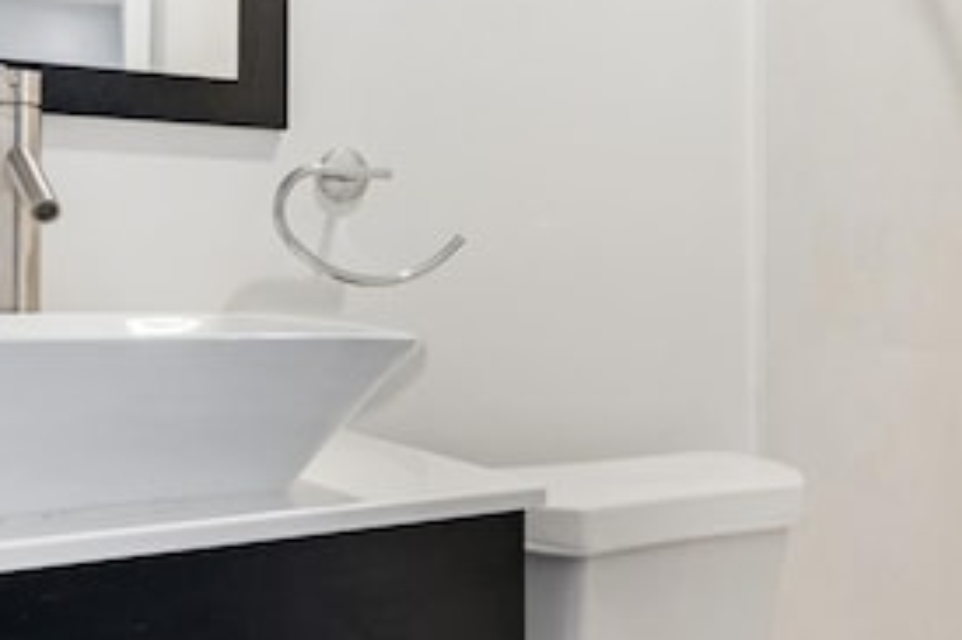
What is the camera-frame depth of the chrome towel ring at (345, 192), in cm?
133.7
